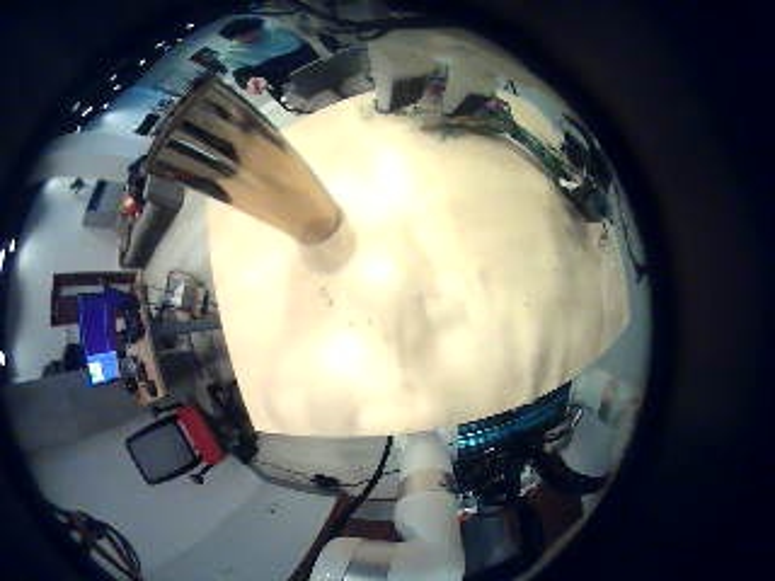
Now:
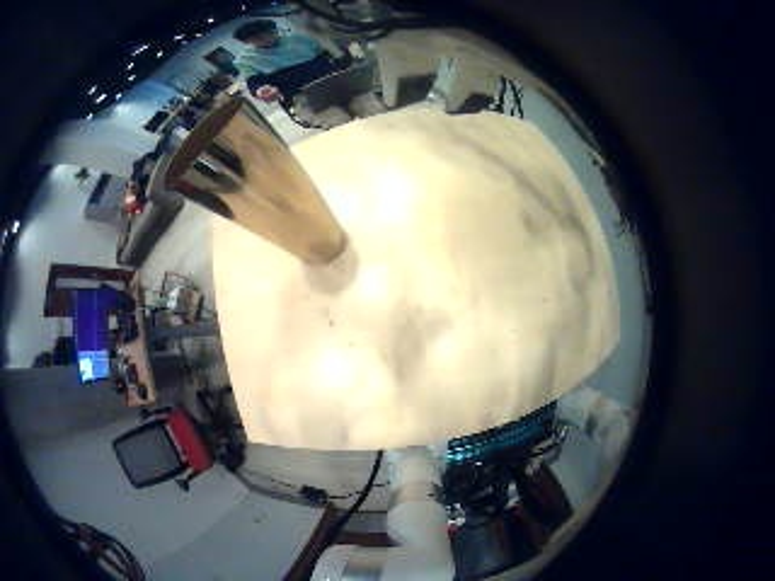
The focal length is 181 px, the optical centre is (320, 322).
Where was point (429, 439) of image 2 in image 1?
[441, 423]
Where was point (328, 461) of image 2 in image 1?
[339, 448]
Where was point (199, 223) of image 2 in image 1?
[199, 220]
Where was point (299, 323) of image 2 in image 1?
[300, 307]
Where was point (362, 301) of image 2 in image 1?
[363, 280]
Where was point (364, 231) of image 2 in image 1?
[362, 209]
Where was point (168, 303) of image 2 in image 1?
[173, 300]
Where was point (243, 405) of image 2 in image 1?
[246, 393]
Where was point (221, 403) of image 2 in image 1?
[231, 395]
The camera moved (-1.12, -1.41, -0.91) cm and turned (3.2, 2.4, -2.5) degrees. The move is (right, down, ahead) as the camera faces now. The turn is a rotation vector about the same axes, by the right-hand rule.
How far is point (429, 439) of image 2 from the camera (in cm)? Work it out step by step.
Same point in image 1: (441, 423)
Lens distortion: too large to triangulate
Estimated depth ≈ 27.2 cm
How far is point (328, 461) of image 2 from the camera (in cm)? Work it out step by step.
Same point in image 1: (339, 448)
Lens distortion: too large to triangulate
Estimated depth ≈ 111.7 cm
